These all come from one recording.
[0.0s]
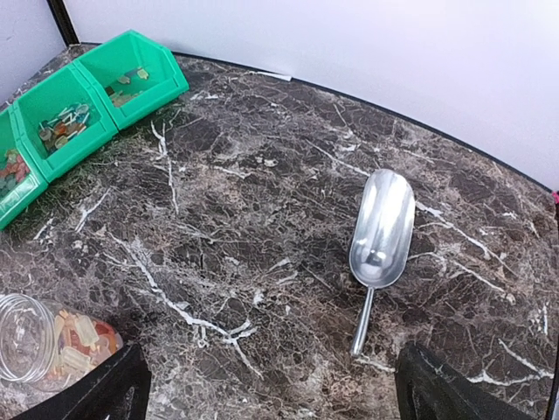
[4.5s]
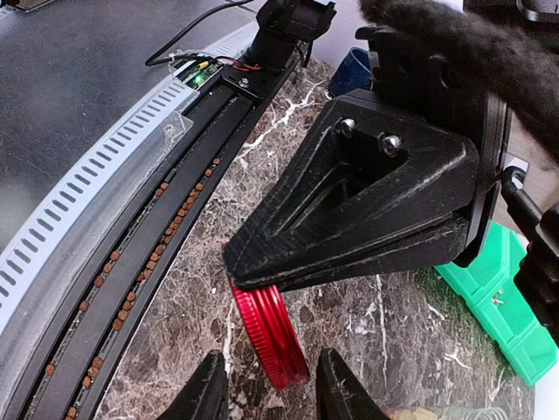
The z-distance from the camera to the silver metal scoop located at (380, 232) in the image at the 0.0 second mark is 261 mm.
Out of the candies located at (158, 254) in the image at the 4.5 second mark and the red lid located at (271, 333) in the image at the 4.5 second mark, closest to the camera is the red lid.
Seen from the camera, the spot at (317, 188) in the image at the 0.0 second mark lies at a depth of 346 mm.
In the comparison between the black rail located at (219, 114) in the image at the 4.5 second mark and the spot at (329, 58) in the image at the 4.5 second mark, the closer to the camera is the black rail located at (219, 114) in the image at the 4.5 second mark.
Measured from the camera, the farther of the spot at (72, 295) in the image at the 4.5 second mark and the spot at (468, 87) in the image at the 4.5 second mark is the spot at (72, 295) in the image at the 4.5 second mark.
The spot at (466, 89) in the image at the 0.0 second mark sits 347 mm from the camera.
